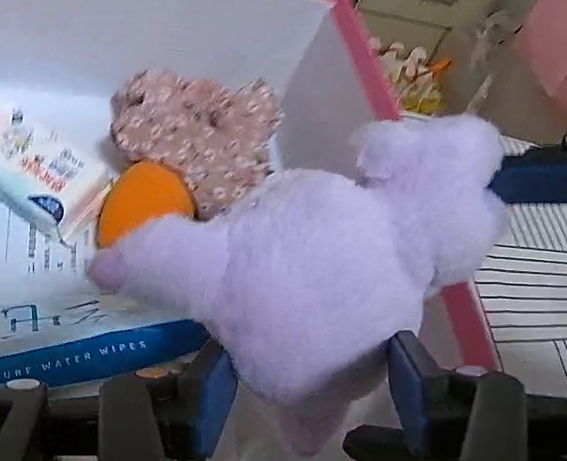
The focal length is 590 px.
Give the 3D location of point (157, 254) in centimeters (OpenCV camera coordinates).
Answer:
(-2.8, 0.5, 13.0)

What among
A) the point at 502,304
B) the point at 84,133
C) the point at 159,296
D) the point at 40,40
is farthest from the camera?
the point at 502,304

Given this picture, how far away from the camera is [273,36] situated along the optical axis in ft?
1.045

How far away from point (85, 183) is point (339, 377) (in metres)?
0.178

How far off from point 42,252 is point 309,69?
0.175 m

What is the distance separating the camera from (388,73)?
1283 millimetres

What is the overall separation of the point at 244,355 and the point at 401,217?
0.054 metres

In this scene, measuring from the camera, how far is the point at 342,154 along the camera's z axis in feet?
0.954

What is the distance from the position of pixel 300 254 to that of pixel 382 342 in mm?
32

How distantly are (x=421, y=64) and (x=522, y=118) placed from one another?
0.273m

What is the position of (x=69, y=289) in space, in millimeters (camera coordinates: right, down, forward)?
(-99, 28, 262)

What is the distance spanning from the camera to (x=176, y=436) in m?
0.101

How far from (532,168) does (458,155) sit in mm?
29

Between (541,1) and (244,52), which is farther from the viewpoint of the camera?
(541,1)

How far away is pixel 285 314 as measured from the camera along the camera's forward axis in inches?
5.46

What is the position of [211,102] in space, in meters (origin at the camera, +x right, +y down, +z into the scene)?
(-0.039, -0.069, 0.315)

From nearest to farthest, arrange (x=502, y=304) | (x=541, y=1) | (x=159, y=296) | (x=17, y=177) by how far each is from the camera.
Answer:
1. (x=159, y=296)
2. (x=17, y=177)
3. (x=502, y=304)
4. (x=541, y=1)

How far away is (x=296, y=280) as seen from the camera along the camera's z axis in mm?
140

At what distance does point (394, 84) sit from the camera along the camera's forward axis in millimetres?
1264

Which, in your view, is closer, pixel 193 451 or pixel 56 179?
pixel 193 451

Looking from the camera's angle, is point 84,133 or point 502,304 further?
point 502,304

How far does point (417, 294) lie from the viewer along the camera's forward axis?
0.156m

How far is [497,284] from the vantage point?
37.6 centimetres
